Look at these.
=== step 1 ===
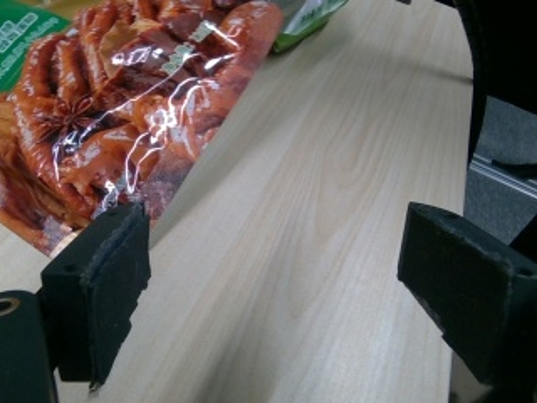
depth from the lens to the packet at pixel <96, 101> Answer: 16.3cm
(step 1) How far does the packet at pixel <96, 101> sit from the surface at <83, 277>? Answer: 12.7cm
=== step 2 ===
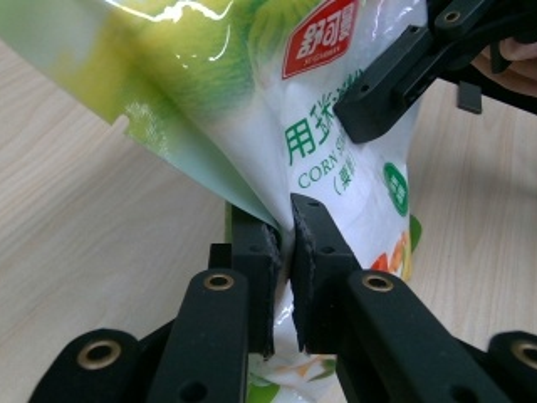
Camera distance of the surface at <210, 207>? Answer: 21.8cm
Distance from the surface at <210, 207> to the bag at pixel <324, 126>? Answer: 12.2cm
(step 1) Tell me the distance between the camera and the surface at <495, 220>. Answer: 108.1cm
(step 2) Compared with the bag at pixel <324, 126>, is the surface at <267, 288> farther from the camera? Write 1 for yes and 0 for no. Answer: 0
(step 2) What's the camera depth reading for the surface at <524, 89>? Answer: 19.0cm
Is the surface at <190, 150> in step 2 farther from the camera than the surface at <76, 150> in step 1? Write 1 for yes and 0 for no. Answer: 0
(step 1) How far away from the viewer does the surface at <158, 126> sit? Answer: 16.5cm
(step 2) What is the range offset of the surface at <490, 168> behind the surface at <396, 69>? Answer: 16.1cm
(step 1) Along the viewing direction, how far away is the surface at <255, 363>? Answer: 14.1cm
